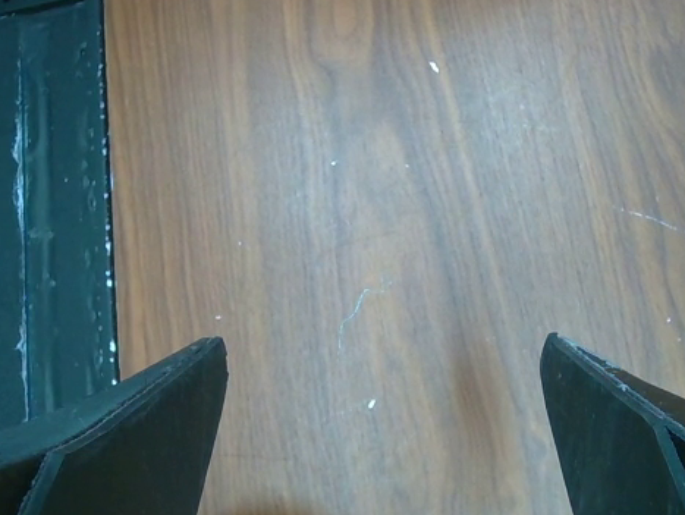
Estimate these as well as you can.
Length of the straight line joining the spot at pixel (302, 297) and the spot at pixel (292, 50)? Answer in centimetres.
17cm
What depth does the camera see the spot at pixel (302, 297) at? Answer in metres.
0.36m
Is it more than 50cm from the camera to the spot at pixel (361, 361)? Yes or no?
No
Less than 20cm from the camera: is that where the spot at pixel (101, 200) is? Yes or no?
No
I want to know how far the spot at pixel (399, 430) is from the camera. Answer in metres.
0.33m
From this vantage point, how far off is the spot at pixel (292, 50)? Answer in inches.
15in
